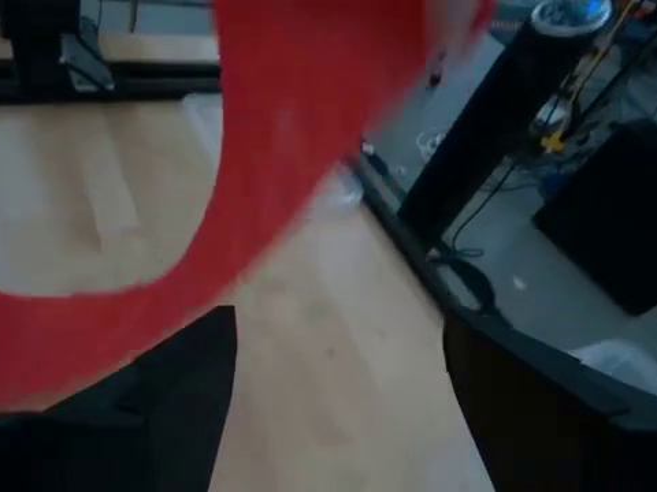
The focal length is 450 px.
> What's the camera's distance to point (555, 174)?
It's roughly 2.48 m from the lens.
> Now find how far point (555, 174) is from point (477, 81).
It's about 1.06 m.
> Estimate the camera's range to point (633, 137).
Estimated at 1.84 m.
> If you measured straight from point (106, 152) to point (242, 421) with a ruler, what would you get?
Close to 0.37 m.
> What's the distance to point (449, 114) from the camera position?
About 2.74 m.
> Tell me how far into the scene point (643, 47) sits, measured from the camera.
Maybe 2.49 m.
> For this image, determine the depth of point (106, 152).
The camera is 0.53 m from point (106, 152).
